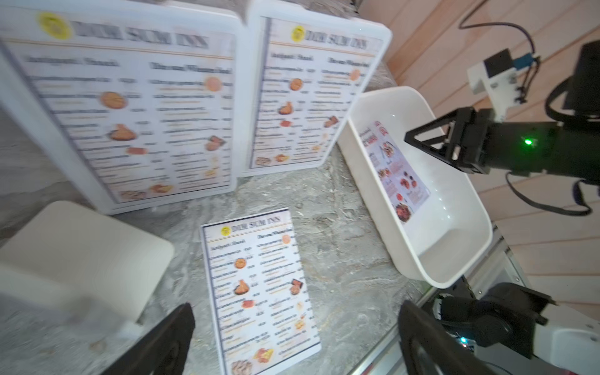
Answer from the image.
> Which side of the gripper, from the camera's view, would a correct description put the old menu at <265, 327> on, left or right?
left
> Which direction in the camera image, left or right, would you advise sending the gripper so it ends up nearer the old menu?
left
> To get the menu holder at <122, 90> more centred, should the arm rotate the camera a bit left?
yes
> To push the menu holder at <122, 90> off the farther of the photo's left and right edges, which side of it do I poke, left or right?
left
